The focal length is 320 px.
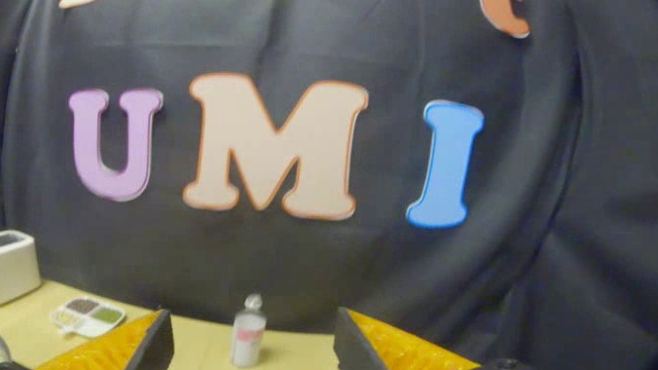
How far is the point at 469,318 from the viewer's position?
733 mm

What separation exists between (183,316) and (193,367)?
0.240 m

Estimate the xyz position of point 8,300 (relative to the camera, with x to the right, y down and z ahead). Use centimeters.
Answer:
(-73.4, 32.8, 39.3)

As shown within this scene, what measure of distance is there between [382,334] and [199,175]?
58.4 centimetres

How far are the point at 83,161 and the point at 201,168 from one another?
1.021 feet

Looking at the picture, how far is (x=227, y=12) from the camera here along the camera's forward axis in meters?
0.562

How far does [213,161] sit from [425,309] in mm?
650

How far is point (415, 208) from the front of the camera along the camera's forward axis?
0.671 metres

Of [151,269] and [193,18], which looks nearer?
[193,18]

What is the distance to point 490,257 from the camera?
2.296 ft

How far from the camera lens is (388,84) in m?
0.625

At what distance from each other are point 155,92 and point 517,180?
0.870m

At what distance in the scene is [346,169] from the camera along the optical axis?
644 mm

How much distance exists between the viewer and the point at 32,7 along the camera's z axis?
0.430 meters

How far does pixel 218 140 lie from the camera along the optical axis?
23.87 inches

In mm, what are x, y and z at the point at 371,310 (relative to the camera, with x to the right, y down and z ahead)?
(117, 341, 709)

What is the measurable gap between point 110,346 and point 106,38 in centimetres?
76.5

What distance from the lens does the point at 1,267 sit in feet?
1.253

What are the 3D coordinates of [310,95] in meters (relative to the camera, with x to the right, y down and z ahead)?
(-0.030, -0.203, 0.609)
